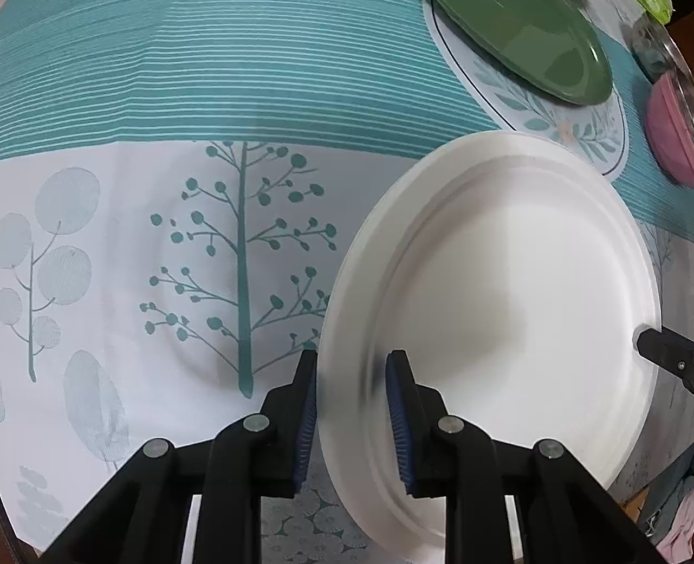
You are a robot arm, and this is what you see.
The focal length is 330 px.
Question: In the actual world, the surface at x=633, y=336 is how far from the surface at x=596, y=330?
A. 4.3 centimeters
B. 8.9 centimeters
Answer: A

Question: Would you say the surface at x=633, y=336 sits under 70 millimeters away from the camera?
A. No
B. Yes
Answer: A

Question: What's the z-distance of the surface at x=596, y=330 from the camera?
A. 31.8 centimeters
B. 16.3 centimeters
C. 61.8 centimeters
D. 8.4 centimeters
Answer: B

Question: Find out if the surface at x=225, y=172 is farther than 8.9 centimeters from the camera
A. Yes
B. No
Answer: A

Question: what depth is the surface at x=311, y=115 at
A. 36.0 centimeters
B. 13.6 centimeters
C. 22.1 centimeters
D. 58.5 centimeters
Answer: B

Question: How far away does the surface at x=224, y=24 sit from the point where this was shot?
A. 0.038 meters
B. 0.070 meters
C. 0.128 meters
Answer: C

